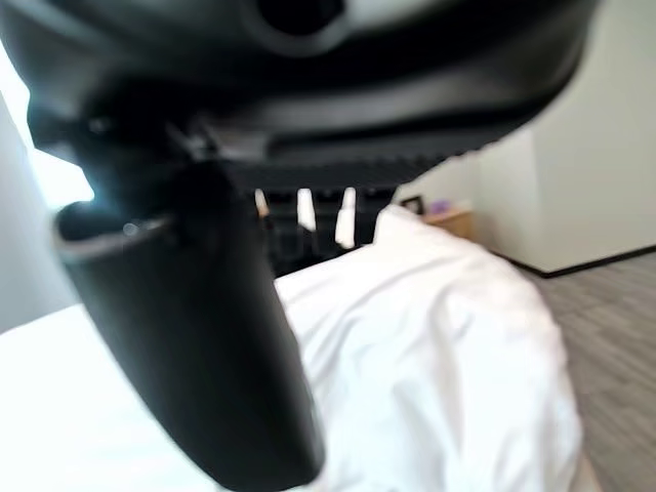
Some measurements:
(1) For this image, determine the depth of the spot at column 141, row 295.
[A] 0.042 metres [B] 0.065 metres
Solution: B
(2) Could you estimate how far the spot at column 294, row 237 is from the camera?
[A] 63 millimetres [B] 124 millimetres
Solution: B
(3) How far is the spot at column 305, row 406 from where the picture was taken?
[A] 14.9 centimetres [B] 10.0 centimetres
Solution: B
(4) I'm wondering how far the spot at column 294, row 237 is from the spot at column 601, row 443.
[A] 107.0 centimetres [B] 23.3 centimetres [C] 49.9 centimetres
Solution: A
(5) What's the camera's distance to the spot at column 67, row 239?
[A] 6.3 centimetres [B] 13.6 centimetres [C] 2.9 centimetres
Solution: A
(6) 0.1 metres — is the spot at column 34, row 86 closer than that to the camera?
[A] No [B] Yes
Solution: B
